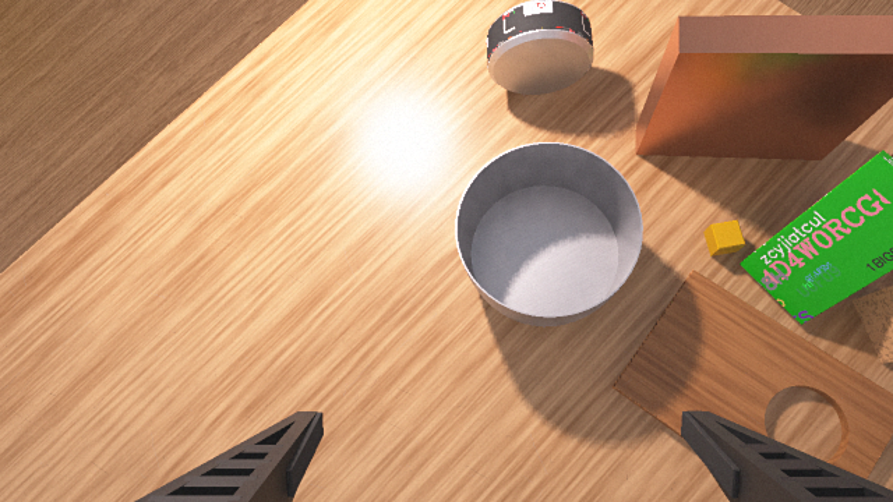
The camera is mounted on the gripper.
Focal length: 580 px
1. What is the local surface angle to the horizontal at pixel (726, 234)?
0°
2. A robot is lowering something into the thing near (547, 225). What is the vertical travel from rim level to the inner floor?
6.7 cm
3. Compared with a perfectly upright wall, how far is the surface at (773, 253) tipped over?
32°
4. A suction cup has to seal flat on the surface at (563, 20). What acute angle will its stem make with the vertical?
23°
